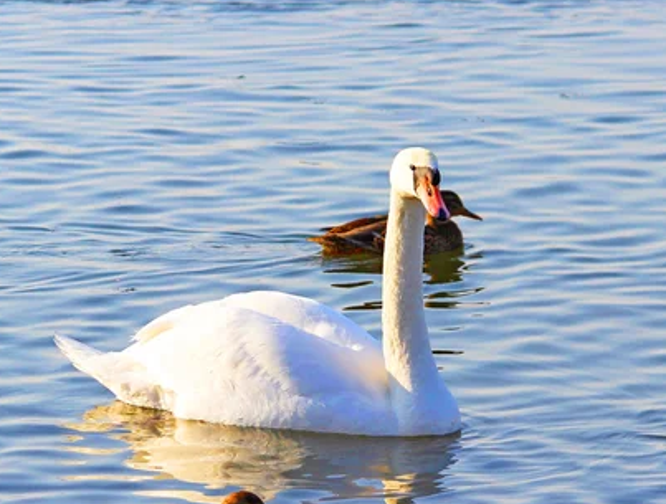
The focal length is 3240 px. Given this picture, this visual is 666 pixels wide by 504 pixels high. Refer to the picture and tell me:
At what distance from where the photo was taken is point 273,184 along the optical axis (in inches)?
890

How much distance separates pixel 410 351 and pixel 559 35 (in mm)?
16732

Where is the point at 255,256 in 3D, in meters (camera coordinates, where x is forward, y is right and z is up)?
(19.71, -0.47, -0.03)

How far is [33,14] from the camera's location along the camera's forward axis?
34.4m

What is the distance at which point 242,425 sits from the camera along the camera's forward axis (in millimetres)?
14924

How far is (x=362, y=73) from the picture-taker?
94.2 ft

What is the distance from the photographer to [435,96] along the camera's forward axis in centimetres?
2697

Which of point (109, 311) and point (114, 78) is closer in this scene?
point (109, 311)

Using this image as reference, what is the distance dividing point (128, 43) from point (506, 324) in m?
14.5

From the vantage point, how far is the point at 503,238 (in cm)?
2065

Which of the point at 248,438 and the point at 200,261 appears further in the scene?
the point at 200,261

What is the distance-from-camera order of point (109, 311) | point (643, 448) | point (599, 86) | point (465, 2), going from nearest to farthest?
point (643, 448) < point (109, 311) < point (599, 86) < point (465, 2)

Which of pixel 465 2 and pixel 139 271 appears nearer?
pixel 139 271

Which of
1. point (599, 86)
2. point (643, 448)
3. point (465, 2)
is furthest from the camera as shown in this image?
point (465, 2)

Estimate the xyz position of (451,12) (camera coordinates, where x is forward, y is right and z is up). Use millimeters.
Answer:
(33703, 1238, 2492)

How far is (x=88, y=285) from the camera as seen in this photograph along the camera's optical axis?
735 inches

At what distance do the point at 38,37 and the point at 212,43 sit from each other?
1.96 metres

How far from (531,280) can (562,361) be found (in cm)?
264

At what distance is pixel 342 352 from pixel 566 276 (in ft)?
13.1

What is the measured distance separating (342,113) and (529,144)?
2.35 m

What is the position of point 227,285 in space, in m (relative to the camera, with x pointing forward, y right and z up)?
(18.94, -0.62, -0.19)

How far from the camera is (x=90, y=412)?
50.4 feet

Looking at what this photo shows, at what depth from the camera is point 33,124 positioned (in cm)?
2558
